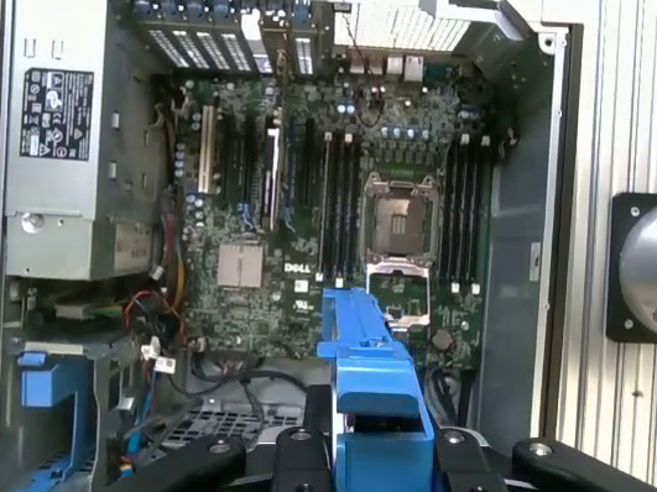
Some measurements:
Q: Tell me how far into the scene the spot at pixel <618, 451> sits, measured from the camera.
A: 53.4cm
Q: i need the depth for the spot at pixel <192, 296>
A: 50.4cm
Q: Check which of the spot at pixel <519, 35> and the spot at pixel <203, 470> is farther from the camera.
A: the spot at pixel <519, 35>
